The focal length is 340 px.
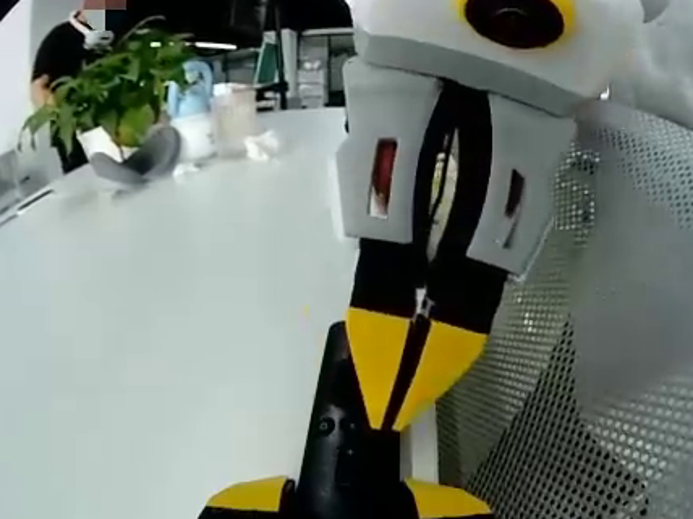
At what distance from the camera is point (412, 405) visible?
0.362 ft

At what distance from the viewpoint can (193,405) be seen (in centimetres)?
15.1

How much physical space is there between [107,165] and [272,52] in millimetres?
1488

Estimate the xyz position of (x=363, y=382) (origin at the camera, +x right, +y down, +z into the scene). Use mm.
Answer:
(6, 42, 111)

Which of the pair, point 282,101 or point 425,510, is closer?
point 425,510

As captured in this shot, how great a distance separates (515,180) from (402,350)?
0.068m

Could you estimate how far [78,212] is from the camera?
0.448 m

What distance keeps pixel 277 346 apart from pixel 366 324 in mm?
98

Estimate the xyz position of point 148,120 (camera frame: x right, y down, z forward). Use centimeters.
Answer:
(-36.8, -27.7, 53.1)

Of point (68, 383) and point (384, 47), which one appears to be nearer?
point (384, 47)

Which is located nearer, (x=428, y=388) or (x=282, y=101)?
(x=428, y=388)

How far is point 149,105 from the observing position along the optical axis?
0.520 meters

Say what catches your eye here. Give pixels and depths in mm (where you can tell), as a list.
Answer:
- white table (93,361): 173 mm
- cup (233,112): 559 mm
- potted plant (117,88): 462 mm
- seated person (68,47)

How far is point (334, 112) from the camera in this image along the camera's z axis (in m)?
1.201

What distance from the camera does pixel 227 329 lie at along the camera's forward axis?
201mm

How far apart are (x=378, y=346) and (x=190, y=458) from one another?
103 mm

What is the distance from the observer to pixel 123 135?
51.4 cm

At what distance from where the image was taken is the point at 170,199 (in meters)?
0.428
